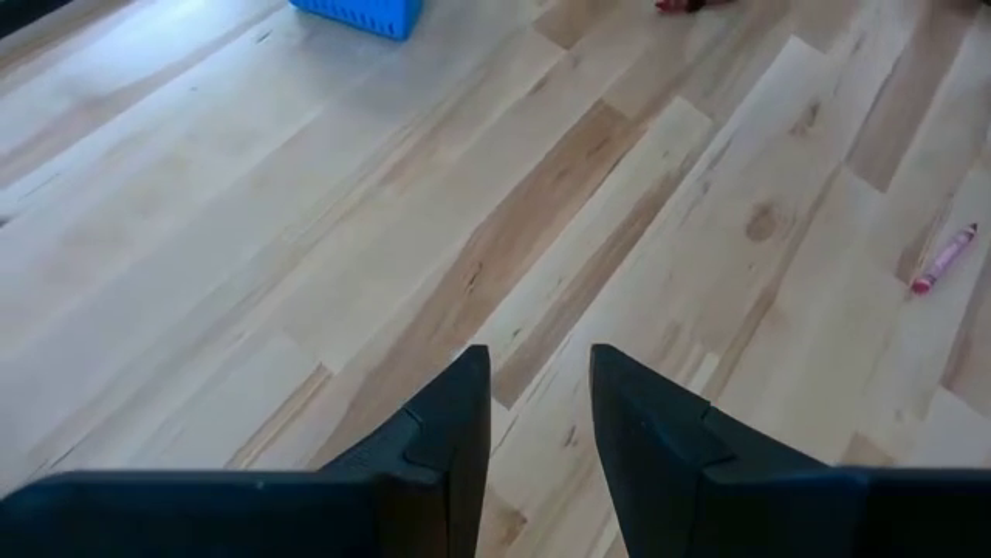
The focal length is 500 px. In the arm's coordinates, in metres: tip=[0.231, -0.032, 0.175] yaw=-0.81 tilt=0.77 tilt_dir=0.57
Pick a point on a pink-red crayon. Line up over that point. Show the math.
Pink-red crayon: at (951, 250)
Spot straight below the gripper: (460, 448)
Offset right in the image ≈ 0.374 m
Offset up in the image ≈ 0.146 m
Image right, in the arm's axes = (cos(yaw), sin(yaw)) = (cos(-0.81), sin(-0.81)) = (0.689, -0.724)
Image up, in the arm's axes = (-sin(yaw), cos(yaw)) = (0.724, 0.689)
Move = offset right × image right + offset up × image up = 0.374 × (0.689, -0.724) + 0.146 × (0.724, 0.689) = (0.363, -0.170) m
Target = tip + move = (0.231, -0.032) + (0.363, -0.170) = (0.594, -0.202) m
Distance to move = √(0.363² + (-0.170)²) = 0.401 m
Lined up before moving (within 0.02 m)? 0.401 ≥ 0.02, so no
